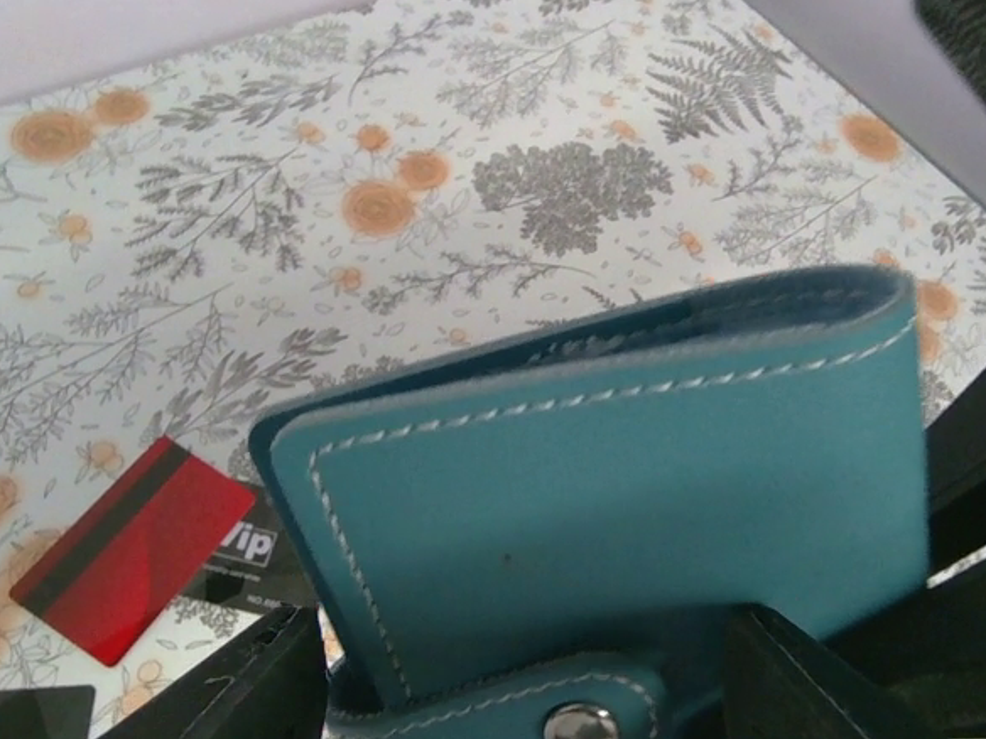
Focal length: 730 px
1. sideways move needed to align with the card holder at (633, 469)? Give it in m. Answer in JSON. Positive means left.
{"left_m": -0.011}
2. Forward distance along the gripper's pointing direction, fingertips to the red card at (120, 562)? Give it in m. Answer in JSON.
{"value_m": 0.166}
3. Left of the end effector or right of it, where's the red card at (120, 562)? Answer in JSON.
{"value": "left"}
